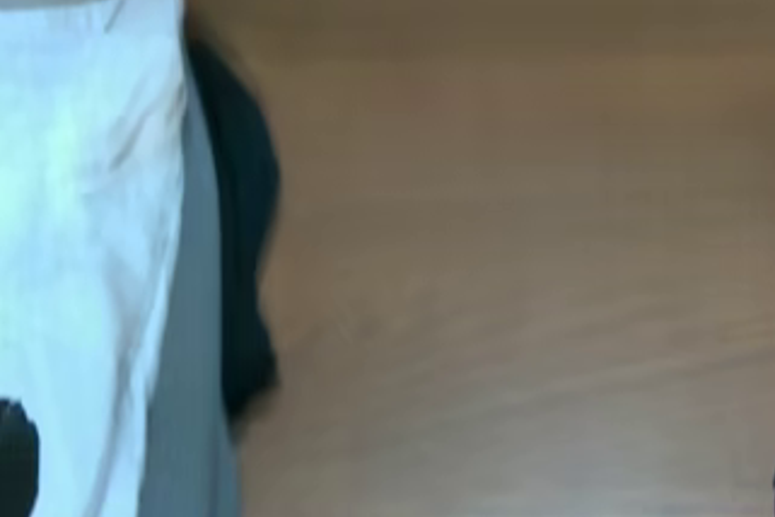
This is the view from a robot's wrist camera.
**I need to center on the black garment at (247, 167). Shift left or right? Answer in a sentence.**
In this image, the black garment at (247, 167) sits on the gripper's left.

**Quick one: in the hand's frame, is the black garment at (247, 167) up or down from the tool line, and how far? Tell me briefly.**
The gripper should go 14.2 cm down.

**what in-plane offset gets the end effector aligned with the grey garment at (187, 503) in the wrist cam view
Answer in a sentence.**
Lining the jaws up with the grey garment at (187, 503) requires a translation of 9.7 cm to the left and 20.5 cm down.

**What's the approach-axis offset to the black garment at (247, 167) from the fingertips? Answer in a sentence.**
Along where the gripper points, the separation between its tips and the black garment at (247, 167) is 36.6 cm.

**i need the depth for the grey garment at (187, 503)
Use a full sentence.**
The distance from the camera to the grey garment at (187, 503) comes out to 33.5 cm.

